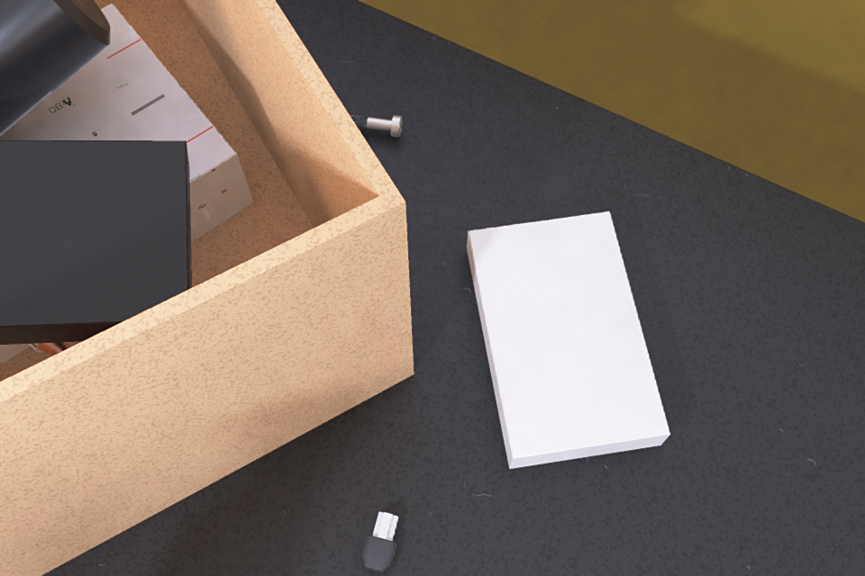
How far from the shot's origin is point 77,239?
47.8 cm

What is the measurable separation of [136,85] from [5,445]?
0.297 meters

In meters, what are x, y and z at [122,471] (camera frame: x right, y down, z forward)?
(-0.159, 0.094, 0.474)

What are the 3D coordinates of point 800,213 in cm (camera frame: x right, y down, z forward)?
(25.6, -5.2, 64.3)

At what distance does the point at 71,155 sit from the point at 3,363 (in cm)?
17.6

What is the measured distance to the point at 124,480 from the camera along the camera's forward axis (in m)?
0.486

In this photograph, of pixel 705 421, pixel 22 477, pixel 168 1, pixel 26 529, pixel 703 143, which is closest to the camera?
pixel 22 477

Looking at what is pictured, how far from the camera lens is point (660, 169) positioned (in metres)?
0.657

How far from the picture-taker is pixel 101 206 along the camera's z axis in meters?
0.486

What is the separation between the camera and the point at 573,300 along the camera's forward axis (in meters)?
0.586

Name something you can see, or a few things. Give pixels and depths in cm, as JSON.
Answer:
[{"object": "bolt", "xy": [380, 123], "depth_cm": 66.0}, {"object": "plug", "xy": [380, 544], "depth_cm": 53.6}]

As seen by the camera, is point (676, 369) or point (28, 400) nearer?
point (28, 400)

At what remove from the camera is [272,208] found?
2.100ft

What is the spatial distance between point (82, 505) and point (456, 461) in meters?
0.216

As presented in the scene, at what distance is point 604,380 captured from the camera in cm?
56.3

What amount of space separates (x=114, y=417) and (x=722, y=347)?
37.9 centimetres

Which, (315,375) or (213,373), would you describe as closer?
(213,373)

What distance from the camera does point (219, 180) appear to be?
595 mm
